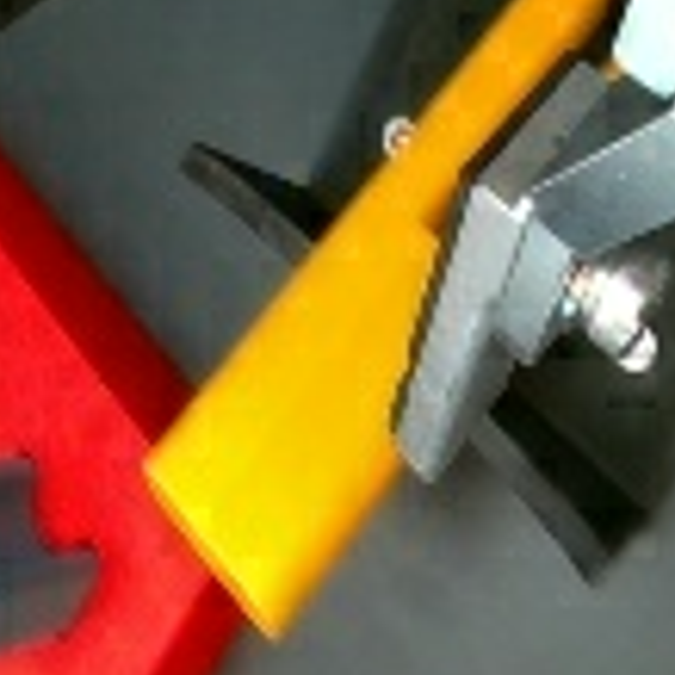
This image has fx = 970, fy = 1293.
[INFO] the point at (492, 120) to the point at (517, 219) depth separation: 13.3 centimetres
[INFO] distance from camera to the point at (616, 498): 25.3 centimetres
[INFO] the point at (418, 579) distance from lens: 29.4 centimetres
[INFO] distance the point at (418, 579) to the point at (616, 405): 6.7 centimetres
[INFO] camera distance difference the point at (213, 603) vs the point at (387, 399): 6.7 centimetres
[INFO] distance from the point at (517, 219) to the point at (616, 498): 15.6 centimetres
